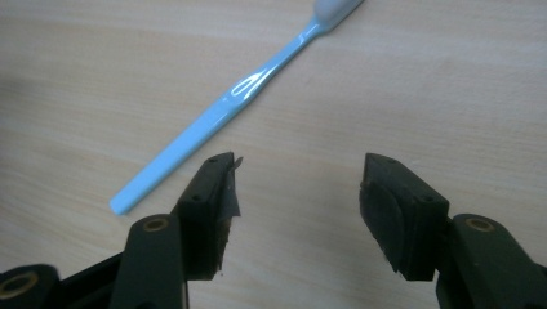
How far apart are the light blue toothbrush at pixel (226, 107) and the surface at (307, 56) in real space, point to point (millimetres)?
From the light blue toothbrush at pixel (226, 107) to the surface at (307, 56) it is 51 millimetres.
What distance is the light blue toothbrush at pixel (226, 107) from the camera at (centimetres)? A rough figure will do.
The depth of the light blue toothbrush at pixel (226, 107) is 15 centimetres.
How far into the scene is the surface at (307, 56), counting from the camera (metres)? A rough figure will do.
The surface at (307, 56) has a depth from the camera of 0.14 metres.
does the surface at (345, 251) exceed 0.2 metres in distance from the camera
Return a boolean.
False
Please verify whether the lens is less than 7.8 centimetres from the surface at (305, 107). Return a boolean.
False
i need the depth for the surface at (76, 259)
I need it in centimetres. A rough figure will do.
From the lens, the surface at (76, 259) is about 20 centimetres away.
